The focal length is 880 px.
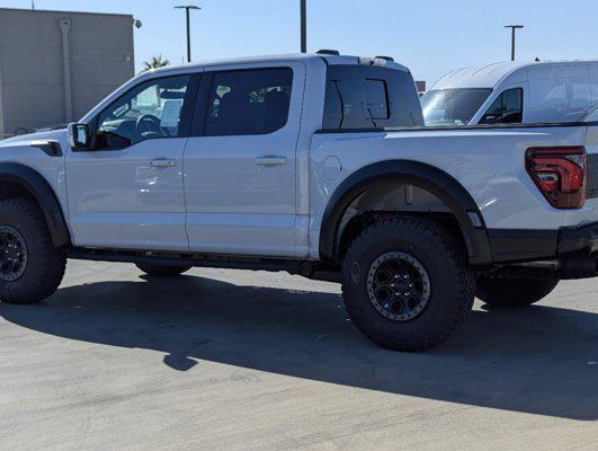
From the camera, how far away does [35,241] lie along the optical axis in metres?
7.42

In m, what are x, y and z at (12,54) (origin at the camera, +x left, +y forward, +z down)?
(10.74, 33.45, -6.41)

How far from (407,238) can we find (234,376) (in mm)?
1413

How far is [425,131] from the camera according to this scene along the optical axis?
227 inches

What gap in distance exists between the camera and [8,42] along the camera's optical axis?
33237 mm

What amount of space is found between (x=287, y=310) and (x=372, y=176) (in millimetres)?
1949

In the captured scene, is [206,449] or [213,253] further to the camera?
[213,253]

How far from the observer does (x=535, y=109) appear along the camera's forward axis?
52.6 ft

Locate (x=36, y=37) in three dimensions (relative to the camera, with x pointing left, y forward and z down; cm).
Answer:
(995, 3376, -711)

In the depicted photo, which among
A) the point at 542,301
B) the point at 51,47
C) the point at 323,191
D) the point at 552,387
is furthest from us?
the point at 51,47

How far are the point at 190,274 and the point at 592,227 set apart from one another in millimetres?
4839

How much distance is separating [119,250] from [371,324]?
2401 mm

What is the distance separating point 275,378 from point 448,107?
1110 centimetres

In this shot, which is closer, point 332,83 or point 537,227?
point 537,227

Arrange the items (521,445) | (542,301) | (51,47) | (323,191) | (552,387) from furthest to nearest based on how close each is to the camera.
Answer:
1. (51,47)
2. (542,301)
3. (323,191)
4. (552,387)
5. (521,445)

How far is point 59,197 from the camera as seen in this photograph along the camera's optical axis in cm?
734

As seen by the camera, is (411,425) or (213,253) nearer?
(411,425)

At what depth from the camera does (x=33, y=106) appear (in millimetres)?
34053

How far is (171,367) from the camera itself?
5629 millimetres

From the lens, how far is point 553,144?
519 cm

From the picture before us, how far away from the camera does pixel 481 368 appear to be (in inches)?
217

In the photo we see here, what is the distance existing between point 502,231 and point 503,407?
3.89ft

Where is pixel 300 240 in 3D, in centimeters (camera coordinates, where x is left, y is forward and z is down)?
(-1, 622, 11)
